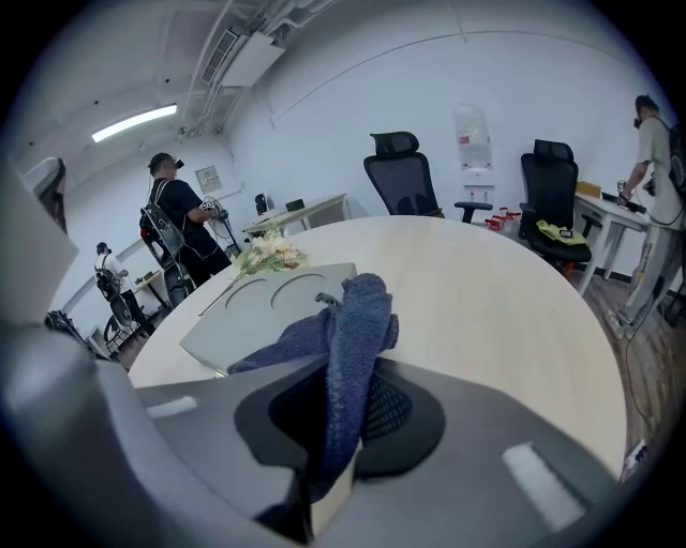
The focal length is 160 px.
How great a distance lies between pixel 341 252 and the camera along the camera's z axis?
414 mm

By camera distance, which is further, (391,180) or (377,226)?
(391,180)

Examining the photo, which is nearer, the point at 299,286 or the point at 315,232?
the point at 299,286

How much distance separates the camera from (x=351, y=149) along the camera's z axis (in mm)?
1595

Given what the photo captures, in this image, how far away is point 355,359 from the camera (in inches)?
2.71

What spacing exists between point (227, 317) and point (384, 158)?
1.044 meters

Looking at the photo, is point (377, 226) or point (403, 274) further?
point (377, 226)

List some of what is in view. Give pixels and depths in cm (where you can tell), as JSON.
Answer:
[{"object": "cloth", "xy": [353, 346]}, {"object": "flowers", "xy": [270, 254], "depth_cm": 37.4}, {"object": "box", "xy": [269, 307], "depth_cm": 20.1}]

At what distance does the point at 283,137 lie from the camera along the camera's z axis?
74.66 inches

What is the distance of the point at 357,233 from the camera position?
0.505m

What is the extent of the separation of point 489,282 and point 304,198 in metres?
2.625

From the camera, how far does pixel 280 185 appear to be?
248.8 cm

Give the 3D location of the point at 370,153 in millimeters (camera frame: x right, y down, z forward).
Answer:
(280, -1294, 1519)

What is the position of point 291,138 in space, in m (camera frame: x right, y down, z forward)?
(-0.765, -1.914, 1.859)

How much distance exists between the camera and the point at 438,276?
23.9cm

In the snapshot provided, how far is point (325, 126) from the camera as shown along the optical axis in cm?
155.8

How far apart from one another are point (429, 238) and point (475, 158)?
1.240 meters

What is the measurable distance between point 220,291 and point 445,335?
1.836 ft
